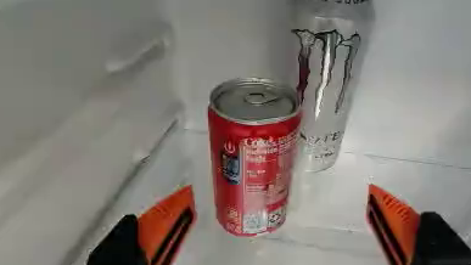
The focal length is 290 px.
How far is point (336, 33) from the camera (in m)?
0.189
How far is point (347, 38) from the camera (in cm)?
19.2
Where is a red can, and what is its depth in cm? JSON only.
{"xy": [256, 157], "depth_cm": 16.4}
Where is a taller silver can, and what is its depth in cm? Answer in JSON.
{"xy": [327, 72], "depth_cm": 20.4}
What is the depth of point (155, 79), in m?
0.261
